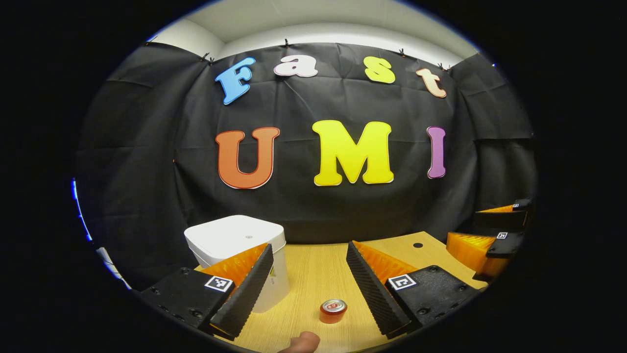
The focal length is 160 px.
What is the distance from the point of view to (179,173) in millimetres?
602

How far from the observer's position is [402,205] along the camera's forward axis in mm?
623

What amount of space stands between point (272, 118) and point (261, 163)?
0.22 meters

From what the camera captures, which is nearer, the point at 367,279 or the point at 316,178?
the point at 367,279

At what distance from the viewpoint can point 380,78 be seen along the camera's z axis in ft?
1.87

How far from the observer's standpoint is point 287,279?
35.0 centimetres

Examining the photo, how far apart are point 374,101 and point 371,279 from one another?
73.4 centimetres

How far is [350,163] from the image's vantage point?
1.960 feet

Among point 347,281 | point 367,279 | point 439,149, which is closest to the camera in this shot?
point 367,279

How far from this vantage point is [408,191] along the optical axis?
60.8 centimetres

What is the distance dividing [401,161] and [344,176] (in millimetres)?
271

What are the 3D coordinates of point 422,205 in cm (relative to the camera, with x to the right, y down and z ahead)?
(53.9, 13.7, 62.6)

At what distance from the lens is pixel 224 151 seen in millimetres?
618

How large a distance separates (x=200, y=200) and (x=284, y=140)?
53.8 cm

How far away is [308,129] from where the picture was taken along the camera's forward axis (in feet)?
1.96

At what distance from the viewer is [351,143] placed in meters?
0.59

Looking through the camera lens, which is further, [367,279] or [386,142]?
[386,142]

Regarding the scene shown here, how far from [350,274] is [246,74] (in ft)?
3.69

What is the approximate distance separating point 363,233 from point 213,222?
0.61m

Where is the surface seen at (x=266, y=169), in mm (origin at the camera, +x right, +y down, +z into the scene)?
(-186, -52, 619)

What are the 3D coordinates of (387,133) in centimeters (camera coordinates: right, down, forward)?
(31.5, -22.6, 57.9)

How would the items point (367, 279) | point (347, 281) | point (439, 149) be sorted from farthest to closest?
point (439, 149), point (347, 281), point (367, 279)

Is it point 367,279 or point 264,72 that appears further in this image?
point 264,72
